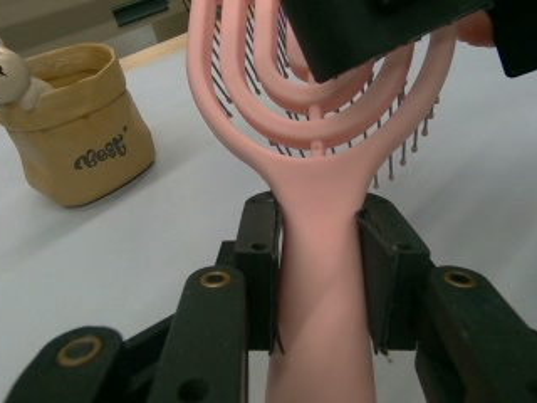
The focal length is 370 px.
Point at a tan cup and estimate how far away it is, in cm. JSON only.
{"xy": [83, 140], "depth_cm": 21.6}
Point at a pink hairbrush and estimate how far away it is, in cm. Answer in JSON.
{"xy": [351, 120], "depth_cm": 8.1}
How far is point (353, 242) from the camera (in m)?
0.081
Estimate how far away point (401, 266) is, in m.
0.068
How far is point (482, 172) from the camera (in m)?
0.229
